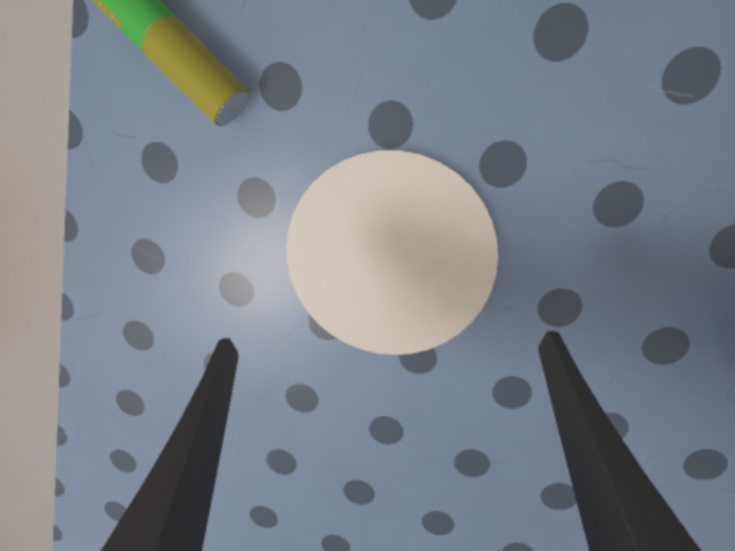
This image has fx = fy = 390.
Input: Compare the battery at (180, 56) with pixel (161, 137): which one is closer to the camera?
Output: the battery at (180, 56)
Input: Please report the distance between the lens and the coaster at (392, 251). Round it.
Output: around 19 centimetres
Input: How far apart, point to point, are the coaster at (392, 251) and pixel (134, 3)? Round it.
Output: around 15 centimetres
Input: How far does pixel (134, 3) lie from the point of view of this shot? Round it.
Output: around 16 centimetres
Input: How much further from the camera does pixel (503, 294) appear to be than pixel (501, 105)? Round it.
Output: around 3 centimetres
